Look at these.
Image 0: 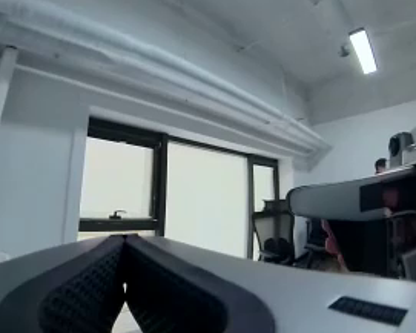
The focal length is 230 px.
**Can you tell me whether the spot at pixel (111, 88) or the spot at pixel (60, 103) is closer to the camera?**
The spot at pixel (60, 103).

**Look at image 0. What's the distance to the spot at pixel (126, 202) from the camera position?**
Approximately 2.06 m.

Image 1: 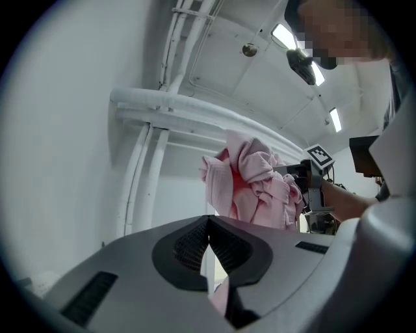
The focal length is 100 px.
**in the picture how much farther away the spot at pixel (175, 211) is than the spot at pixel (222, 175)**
Approximately 0.70 m.

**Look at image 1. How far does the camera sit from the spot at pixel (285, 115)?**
Approximately 2.04 m.

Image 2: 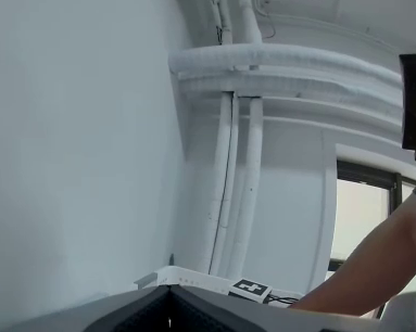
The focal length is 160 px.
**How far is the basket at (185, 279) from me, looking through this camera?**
Approximately 0.37 m.

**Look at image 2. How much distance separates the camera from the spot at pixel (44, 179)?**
Approximately 0.29 m.

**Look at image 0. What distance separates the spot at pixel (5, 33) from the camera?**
Approximately 0.75 m.

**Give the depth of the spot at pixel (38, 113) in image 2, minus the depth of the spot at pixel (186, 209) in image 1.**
-0.65 m.

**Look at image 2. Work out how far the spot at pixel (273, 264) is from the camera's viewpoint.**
Approximately 0.99 m.

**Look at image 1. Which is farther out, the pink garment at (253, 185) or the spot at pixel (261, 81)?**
The spot at pixel (261, 81).

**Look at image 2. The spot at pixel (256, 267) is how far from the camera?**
Approximately 0.99 m.

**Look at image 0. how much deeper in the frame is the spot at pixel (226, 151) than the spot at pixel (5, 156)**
Approximately 2.22 m.

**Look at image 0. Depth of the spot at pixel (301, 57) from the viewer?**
Approximately 3.70 m.

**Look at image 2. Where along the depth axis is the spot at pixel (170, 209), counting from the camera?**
Approximately 1.08 m.

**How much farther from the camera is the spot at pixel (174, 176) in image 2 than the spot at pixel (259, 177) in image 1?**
0.95 m.

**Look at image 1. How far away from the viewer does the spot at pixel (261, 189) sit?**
Approximately 0.17 m.

